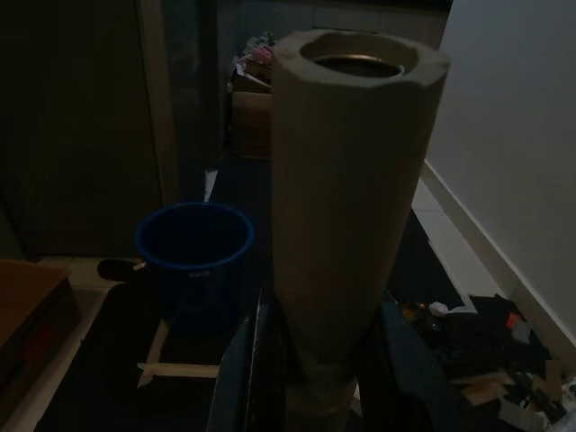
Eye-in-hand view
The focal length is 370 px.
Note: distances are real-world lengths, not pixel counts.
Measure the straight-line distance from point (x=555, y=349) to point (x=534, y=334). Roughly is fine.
6 centimetres

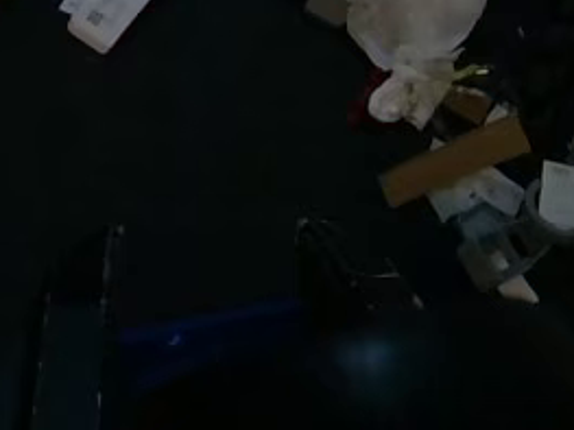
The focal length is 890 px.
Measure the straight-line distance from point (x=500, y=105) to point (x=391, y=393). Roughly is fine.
71 centimetres

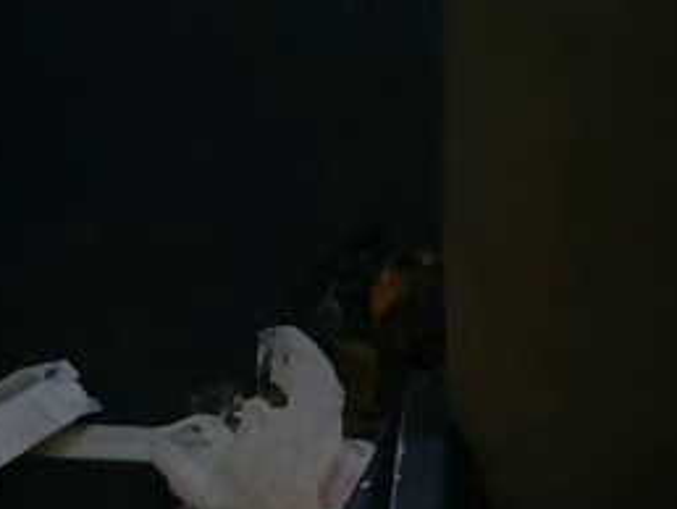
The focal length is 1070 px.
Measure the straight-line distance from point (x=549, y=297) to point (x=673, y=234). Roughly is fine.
1 centimetre

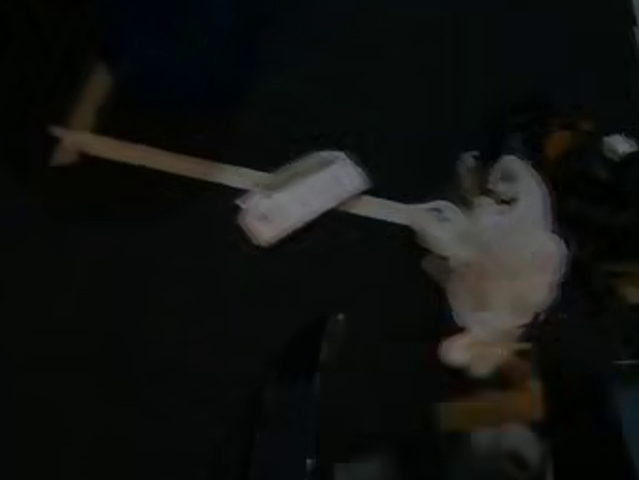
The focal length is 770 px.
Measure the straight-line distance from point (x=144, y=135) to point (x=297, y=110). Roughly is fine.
20 centimetres

